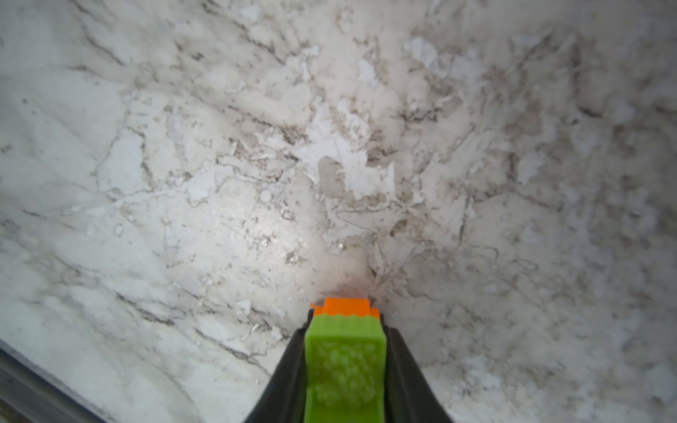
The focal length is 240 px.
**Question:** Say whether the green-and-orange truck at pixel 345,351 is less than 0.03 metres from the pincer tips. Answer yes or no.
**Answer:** yes

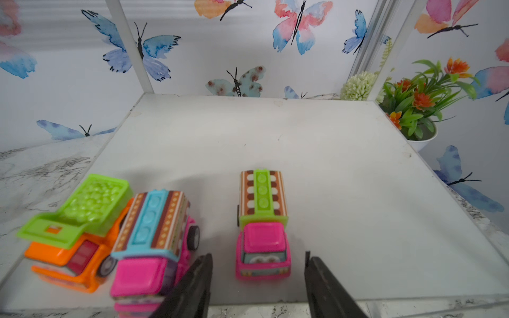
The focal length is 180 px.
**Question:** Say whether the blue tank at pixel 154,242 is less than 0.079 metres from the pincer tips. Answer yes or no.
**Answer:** yes

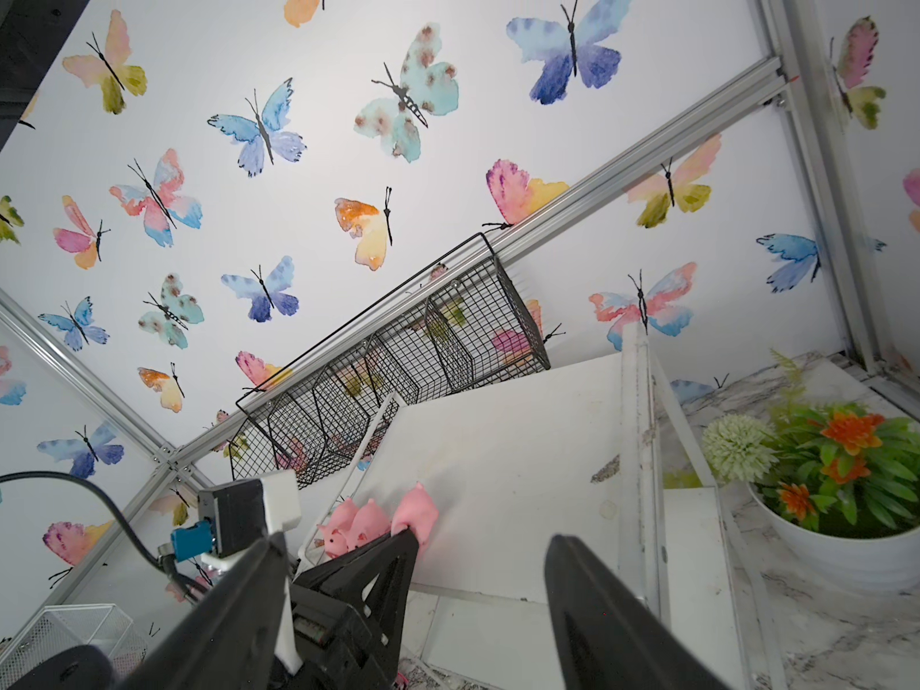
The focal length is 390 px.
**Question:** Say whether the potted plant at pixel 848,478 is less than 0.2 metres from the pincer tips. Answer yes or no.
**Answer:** no

